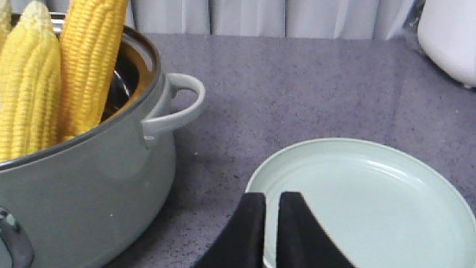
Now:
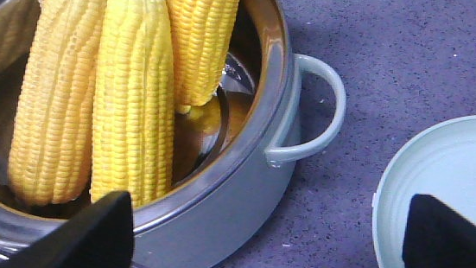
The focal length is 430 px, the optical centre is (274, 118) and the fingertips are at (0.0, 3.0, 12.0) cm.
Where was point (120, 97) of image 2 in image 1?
[11, 97]
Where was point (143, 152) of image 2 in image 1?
[28, 143]
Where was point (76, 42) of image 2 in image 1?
out of view
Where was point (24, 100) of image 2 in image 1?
out of view
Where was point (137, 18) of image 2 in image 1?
[34, 41]
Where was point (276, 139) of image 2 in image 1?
[151, 114]
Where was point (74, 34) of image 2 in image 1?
out of view
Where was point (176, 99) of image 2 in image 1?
[60, 124]
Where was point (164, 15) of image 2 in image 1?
[56, 46]
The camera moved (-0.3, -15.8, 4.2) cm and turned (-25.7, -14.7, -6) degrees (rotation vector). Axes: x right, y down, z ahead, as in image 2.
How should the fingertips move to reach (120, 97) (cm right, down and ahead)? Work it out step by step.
In image 1: (11, 97)
Lens distortion: small
Corrected for the turn = (11, 97) rotated by (25.7, 14.7, 6) degrees = (135, -124)
Parallax in y = -124 - 97 = -221 px
Pixels from centre = -124 - 118 = -242 px
Depth = (focal length × move down - pixels from centre × move ahead) / parallax = (430 × (-15.8) - (-242) × 4.2) / (-221) = (-6794 - (-1016.4)) / (-221) = -5777.6 / (-221) = 26.1 cm
Right of the camera = (x - centre x) × depth / focal length = (120 - 274) × 26.1 / 430 = -9.3 cm
Down from the camera = (y - centre y) × depth / focal length = (97 - 118) × 26.1 / 430 = -1.3 cm
From the fingertips = (right, down, depth) - fingertips = (-9.3, -1.3, 26.1) - (0.0, 3.0, 12.0) = (-9.3, -4.3, 14.1) cm
Would the fingertips close on that exact spot? no
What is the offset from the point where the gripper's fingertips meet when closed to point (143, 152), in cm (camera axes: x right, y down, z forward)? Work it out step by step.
In image 1: (28, 143)
Lens distortion: small
Corrected for the turn = (28, 143) rotated by (25.7, 14.7, 6) degrees = (154, -72)
Parallax in y = -72 - 152 = -224 px
Pixels from centre = -72 - 118 = -190 px
Depth = (focal length × move down - pixels from centre × move ahead) / parallax = (430 × (-15.8) - (-190) × 4.2) / (-224) = (-6794 - (-798)) / (-224) = -5996 / (-224) = 26.8 cm
Right of the camera = (x - centre x) × depth / focal length = (143 - 274) × 26.8 / 430 = -8.2 cm
Down from the camera = (y - centre y) × depth / focal length = (152 - 118) × 26.8 / 430 = 2.1 cm
From the fingertips = (right, down, depth) - fingertips = (-8.2, 2.1, 26.8) - (0.0, 3.0, 12.0) = (-8.2, -0.9, 14.8) cm
Would the fingertips close on that exact spot? no
